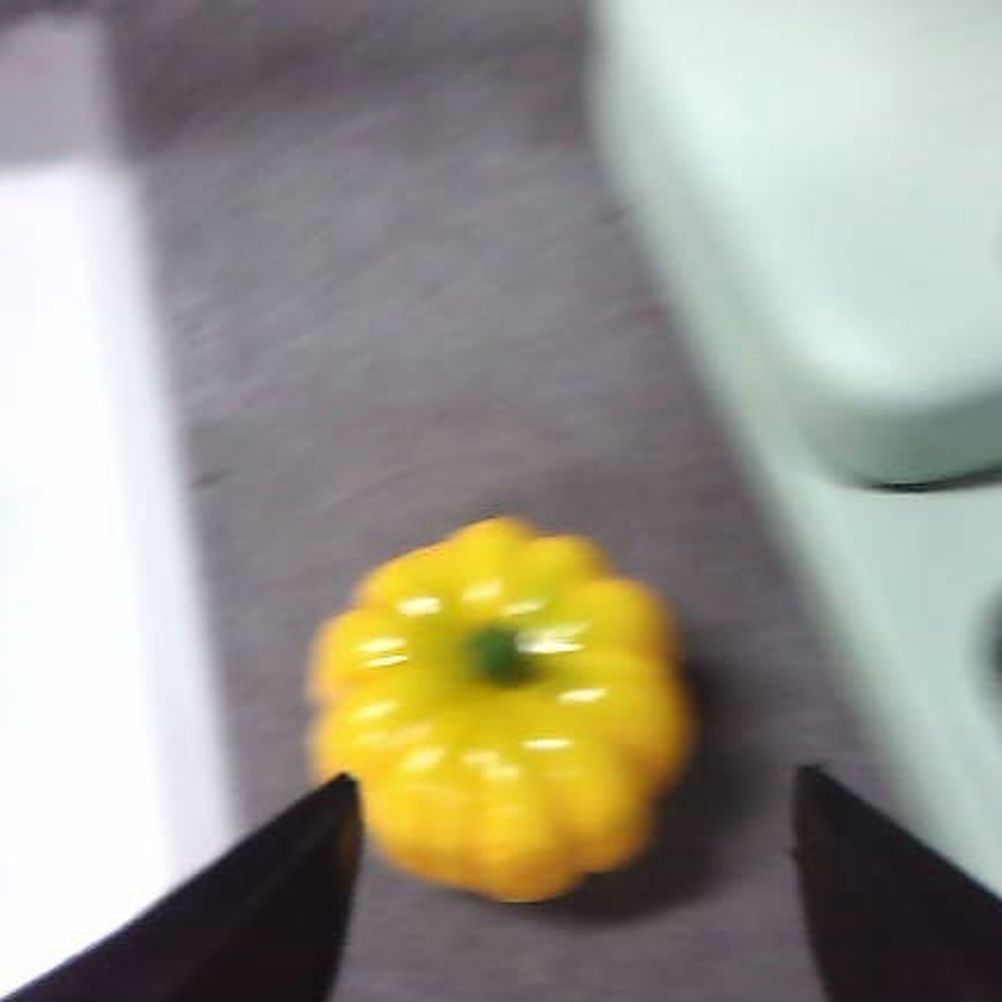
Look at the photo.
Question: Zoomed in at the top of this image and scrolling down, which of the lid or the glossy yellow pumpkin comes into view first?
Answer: the lid

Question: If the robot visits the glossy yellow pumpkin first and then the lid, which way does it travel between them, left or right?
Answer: right

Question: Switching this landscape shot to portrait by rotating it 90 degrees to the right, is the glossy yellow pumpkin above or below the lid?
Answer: above

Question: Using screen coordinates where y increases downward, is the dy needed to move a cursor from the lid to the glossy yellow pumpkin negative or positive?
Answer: positive

